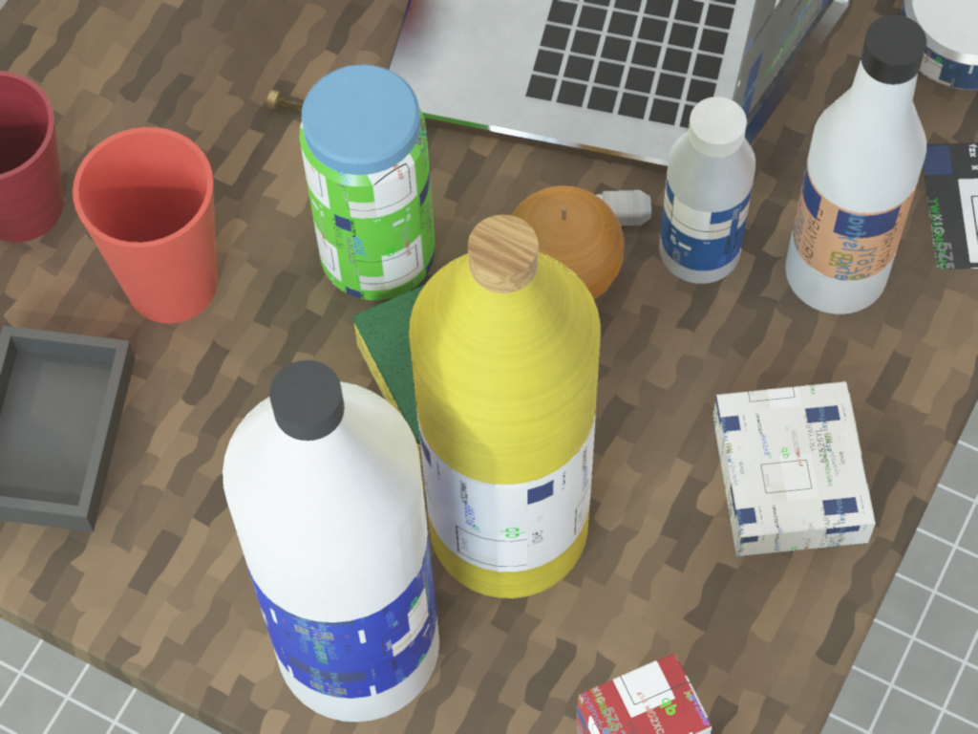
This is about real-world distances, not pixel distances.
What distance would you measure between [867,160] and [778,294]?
15.9 cm

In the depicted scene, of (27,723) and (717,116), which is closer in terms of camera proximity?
(717,116)

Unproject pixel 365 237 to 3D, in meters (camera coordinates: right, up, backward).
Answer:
(-0.068, 0.071, -1.201)

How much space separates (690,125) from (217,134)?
1.048 ft

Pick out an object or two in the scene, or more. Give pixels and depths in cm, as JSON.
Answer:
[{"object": "tray", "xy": [58, 423], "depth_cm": 123.7}, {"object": "box", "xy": [793, 468], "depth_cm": 118.9}]

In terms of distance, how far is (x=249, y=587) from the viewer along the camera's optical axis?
47.03 inches

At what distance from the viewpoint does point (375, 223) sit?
1.188 metres

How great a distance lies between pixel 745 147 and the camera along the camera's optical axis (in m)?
1.183

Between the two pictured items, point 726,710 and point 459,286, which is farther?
point 726,710

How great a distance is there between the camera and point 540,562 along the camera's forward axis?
45.29 inches

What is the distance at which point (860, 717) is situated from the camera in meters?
1.970

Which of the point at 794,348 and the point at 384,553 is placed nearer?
the point at 384,553

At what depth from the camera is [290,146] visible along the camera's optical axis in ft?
4.335

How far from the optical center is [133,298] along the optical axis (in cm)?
124.8

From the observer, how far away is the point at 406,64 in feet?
4.371

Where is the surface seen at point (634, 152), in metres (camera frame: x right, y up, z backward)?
(0.087, 0.128, -1.302)

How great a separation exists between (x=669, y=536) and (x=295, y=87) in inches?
14.57

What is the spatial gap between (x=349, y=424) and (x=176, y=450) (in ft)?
1.087
